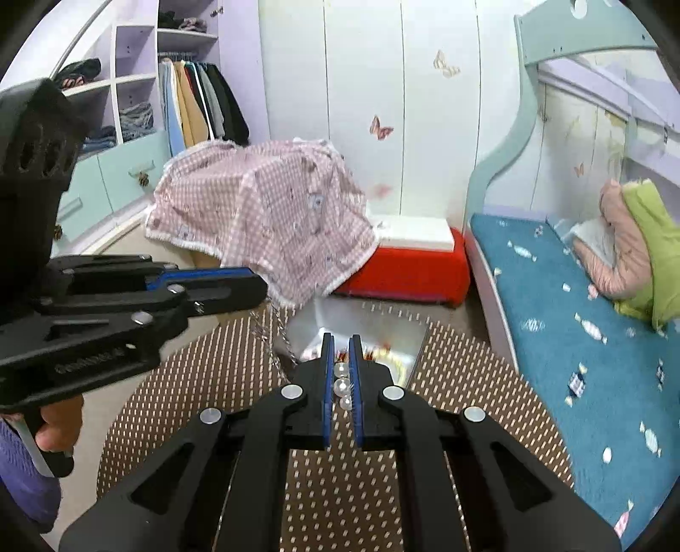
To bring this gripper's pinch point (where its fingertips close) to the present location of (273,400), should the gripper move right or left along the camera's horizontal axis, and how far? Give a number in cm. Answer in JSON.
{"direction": "left", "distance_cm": 2.2}

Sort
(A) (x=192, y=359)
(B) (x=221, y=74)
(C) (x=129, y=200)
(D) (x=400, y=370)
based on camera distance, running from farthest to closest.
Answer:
(B) (x=221, y=74), (C) (x=129, y=200), (A) (x=192, y=359), (D) (x=400, y=370)

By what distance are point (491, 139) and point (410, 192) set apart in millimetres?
564

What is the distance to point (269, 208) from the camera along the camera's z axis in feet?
2.67

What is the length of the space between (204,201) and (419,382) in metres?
0.87

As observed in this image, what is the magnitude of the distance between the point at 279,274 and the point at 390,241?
605 mm

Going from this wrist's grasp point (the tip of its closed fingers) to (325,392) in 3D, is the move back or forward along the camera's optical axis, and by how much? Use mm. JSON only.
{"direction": "back", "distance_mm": 46}

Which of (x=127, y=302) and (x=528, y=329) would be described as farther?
(x=528, y=329)

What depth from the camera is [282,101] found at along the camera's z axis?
1.19m

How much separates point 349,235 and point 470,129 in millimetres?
858

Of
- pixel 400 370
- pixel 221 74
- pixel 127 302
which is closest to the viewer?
pixel 127 302

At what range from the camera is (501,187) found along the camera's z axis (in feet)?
3.90

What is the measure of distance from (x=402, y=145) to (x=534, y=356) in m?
1.15

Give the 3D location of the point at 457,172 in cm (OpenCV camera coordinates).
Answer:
(63.5, -56.4, 123.3)

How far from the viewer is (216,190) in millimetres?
769

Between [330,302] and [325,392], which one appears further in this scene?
[330,302]

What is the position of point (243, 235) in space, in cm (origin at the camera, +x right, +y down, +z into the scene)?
(-29.4, -12.7, 76.4)

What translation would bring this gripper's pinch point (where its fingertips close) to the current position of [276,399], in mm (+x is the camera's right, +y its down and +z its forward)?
(-21, 2, -55)

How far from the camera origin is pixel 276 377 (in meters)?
0.30

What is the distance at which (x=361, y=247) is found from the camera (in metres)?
1.24

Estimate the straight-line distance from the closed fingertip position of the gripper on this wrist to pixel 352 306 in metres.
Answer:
0.17

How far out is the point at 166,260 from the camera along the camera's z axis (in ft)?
2.90

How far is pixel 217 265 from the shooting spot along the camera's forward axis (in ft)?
3.30

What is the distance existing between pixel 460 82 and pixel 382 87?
40.6 cm

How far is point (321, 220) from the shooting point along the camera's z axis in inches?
45.26

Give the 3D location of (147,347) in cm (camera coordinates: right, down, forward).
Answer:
(-6.3, 2.3, 6.7)
